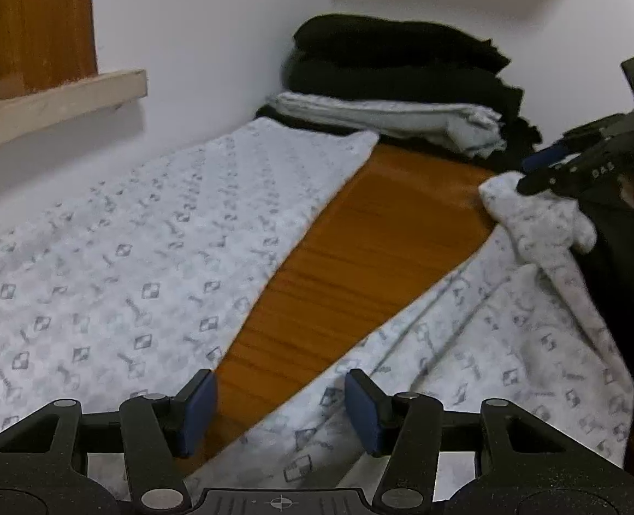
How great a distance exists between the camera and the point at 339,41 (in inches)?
20.58

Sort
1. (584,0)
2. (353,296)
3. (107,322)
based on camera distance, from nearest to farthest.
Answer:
(107,322), (353,296), (584,0)

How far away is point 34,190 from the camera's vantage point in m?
0.292

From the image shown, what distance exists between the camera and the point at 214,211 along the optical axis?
31.6cm

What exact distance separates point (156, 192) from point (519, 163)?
0.427 metres

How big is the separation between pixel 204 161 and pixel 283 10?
0.339 meters

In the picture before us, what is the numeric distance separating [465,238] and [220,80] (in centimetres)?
36.6

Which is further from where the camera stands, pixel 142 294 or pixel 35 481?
pixel 142 294

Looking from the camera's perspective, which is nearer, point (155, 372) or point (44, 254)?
point (155, 372)

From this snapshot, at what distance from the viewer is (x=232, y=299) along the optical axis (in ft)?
0.724

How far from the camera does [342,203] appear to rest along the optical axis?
1.130 ft

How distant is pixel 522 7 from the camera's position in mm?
605

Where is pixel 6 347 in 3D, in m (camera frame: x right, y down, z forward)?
(-0.161, 0.046, 0.167)

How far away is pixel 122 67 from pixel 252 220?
21.7cm

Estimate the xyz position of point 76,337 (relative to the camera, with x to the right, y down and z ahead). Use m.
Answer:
(-0.122, 0.040, 0.183)

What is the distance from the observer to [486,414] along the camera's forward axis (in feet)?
0.293

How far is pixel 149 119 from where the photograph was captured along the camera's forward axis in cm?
39.7

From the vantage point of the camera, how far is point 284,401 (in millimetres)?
166

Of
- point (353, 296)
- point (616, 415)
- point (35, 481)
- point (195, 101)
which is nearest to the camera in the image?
point (35, 481)

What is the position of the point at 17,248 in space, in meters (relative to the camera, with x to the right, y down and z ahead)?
(-0.211, -0.009, 0.237)

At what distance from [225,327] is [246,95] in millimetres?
435

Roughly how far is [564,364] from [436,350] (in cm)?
6.9

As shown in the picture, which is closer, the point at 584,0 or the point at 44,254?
the point at 44,254
